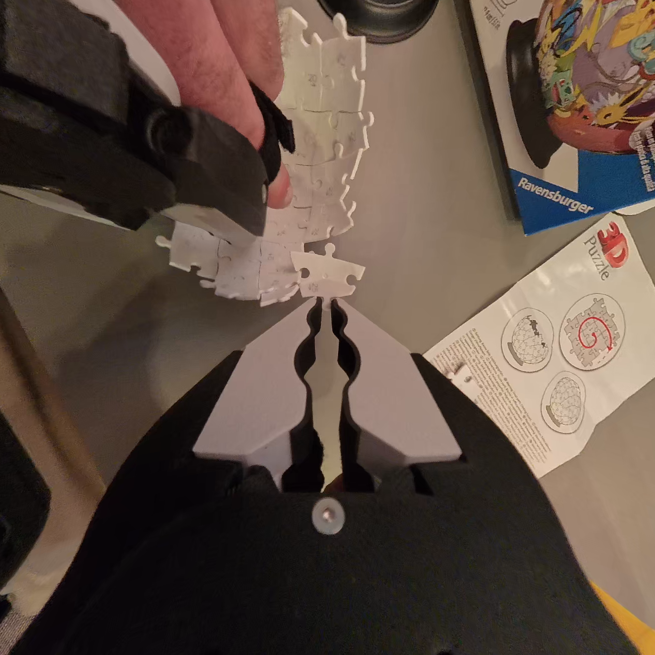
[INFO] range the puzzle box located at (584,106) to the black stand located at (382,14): 5.1 in
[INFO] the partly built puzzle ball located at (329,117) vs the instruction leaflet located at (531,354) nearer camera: the partly built puzzle ball
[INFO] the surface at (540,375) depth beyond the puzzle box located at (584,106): 2.9 in
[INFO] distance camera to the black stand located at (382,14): 6.7 in
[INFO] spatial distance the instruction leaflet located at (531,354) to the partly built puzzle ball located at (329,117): 8.7 in
